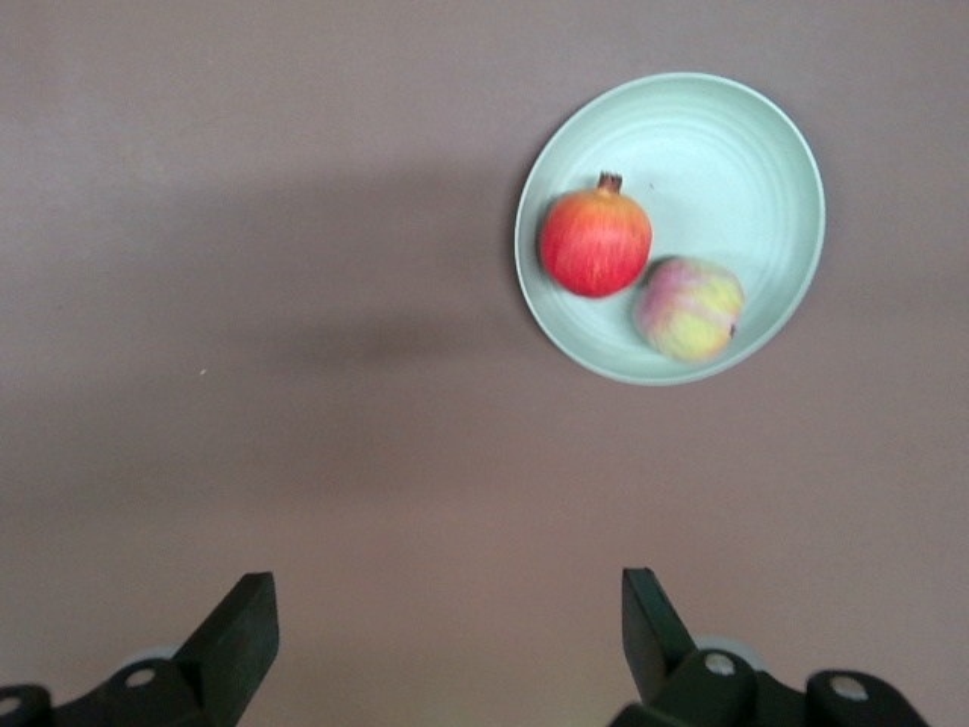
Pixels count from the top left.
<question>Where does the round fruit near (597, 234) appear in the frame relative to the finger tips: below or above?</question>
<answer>In the frame, the round fruit near (597, 234) is above the finger tips.</answer>
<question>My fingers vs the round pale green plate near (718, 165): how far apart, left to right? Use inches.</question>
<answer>7.2 inches to the right or so.</answer>
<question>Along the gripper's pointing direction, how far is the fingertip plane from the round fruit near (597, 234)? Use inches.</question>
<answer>That'd be 9.3 inches.</answer>
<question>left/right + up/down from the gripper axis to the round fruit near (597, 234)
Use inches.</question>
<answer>The alignment correction needed for the round fruit near (597, 234) in the end effector's frame is 3.3 inches to the right and 4.7 inches up.</answer>
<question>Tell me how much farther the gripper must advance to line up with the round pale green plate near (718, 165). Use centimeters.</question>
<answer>The round pale green plate near (718, 165) is 28.3 centimeters ahead.</answer>
